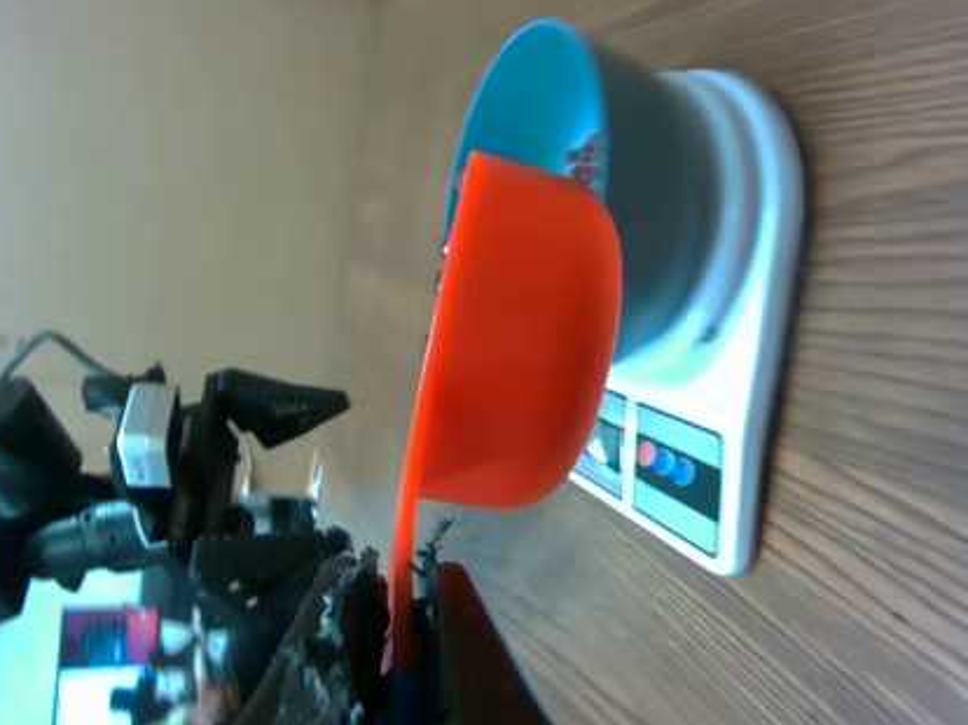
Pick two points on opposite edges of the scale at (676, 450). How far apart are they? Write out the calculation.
Physical size ~ 20.9 cm
Edges: (657, 538), (757, 86)
Size in the image = sqrt((757 - 657)**2 + (538 - 86)**2) = 463 px
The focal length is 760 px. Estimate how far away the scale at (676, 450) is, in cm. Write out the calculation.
Distance from the camera = focal length * physical size / size in the image = 760 * 20.9 / 463 = 34.3 cm
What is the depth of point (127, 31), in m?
0.96
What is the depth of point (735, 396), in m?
0.31
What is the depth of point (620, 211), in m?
0.27
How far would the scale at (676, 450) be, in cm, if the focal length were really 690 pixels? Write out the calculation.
Distance from the camera = focal length * physical size / size in the image = 690 * 20.9 / 463 = 31.1 cm
